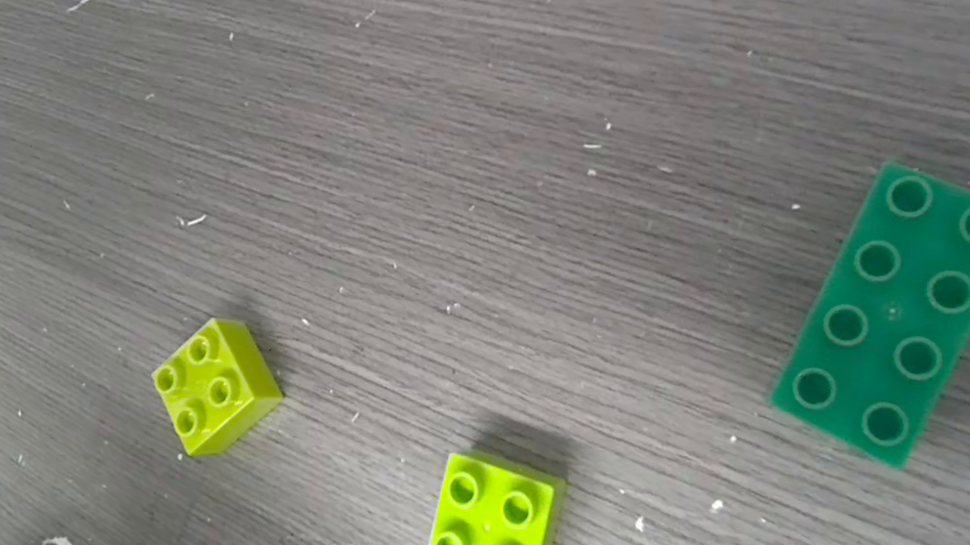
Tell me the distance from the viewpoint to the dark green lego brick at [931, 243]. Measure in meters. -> 0.177 meters.
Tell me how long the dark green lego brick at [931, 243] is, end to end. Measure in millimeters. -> 63 millimeters.
